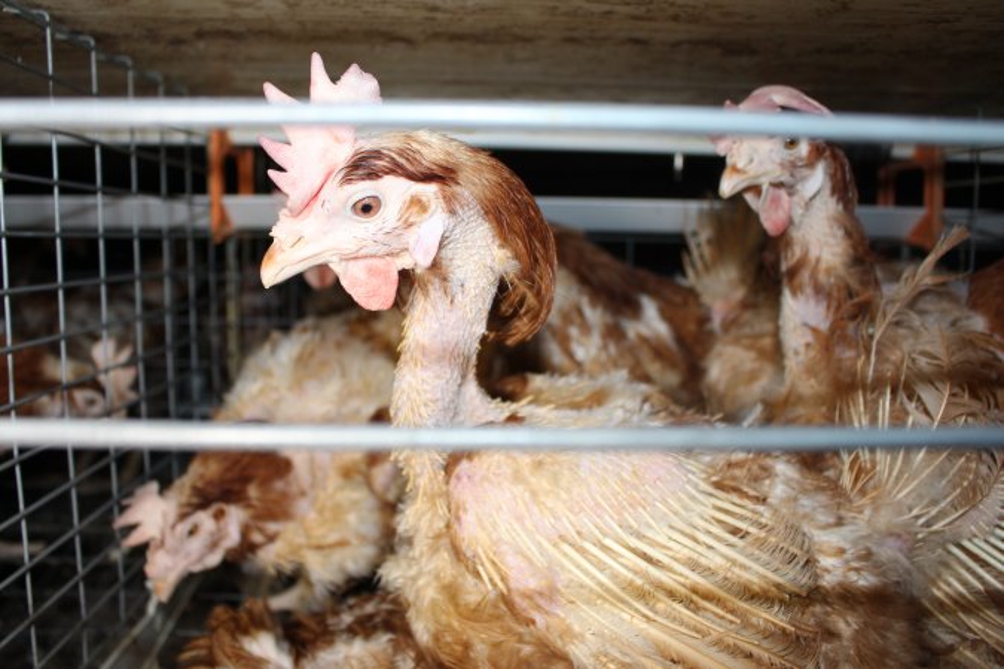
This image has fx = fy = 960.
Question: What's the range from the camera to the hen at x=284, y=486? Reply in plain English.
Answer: The depth is 46.8 cm.

